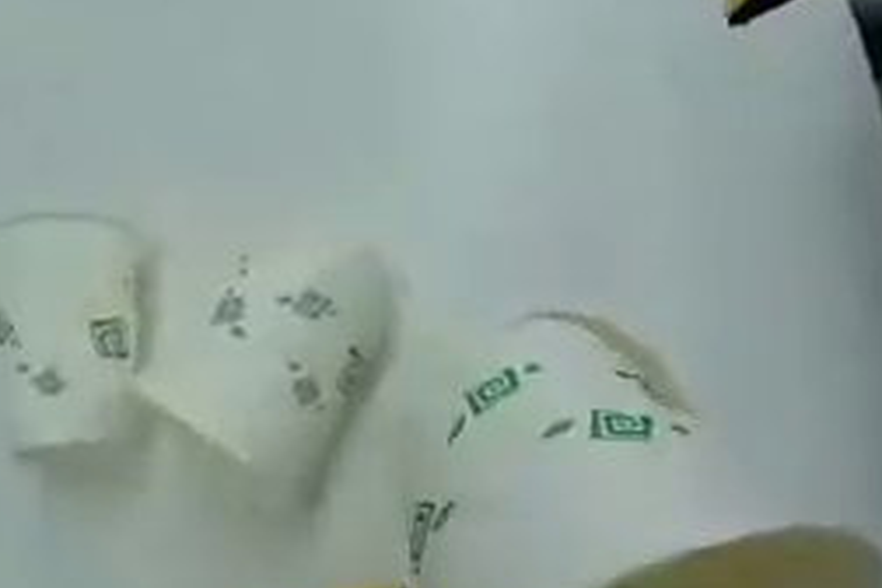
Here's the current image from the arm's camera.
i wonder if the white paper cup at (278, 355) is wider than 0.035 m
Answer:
Yes
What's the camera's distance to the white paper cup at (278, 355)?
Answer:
0.223 m
